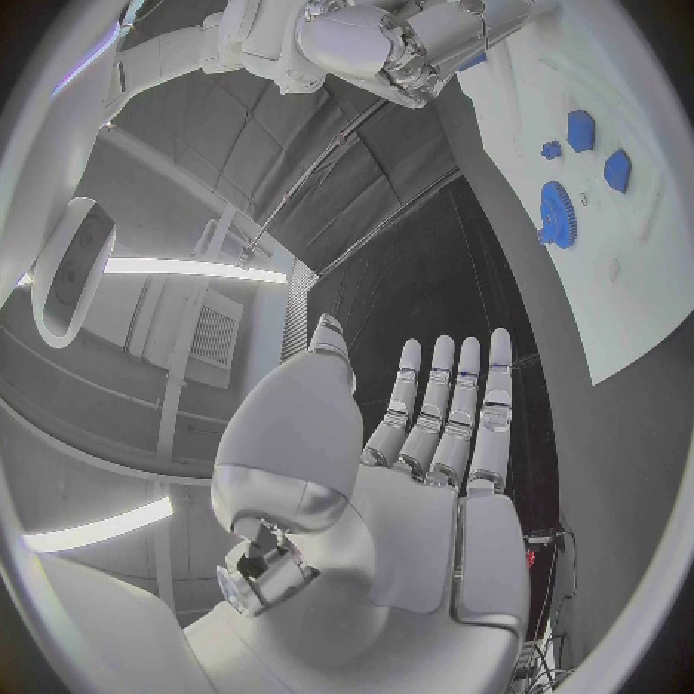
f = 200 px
- the spot at (380, 218) depth: 0.923 metres
- the spot at (218, 429) camera distance: 1.370 metres
- depth to the spot at (365, 159): 0.724 metres
- the spot at (214, 338) distance from lens: 1.491 metres
